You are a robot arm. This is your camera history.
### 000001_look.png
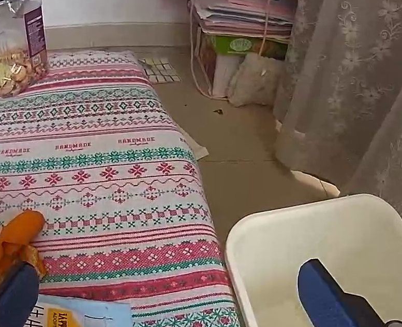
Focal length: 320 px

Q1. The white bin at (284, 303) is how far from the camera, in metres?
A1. 0.377

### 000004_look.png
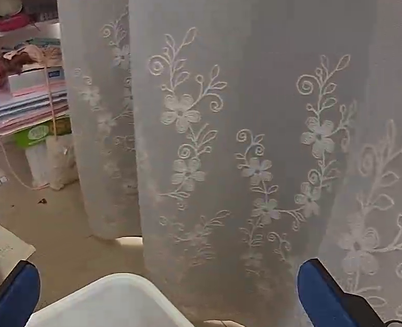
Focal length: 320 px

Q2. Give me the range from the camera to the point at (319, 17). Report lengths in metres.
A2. 0.240

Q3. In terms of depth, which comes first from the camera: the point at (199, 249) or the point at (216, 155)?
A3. point at (216, 155)

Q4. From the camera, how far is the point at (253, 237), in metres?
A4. 0.400

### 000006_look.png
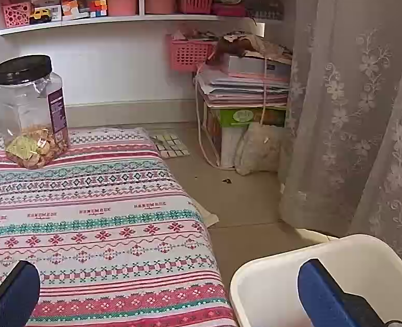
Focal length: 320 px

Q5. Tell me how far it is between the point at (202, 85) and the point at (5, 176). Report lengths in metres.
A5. 0.600

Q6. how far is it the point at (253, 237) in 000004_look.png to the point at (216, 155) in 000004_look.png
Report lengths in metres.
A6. 0.131

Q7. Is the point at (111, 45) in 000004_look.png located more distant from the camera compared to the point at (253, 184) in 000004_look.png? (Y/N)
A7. Y.

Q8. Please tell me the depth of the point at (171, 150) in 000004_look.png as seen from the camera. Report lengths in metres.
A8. 0.341

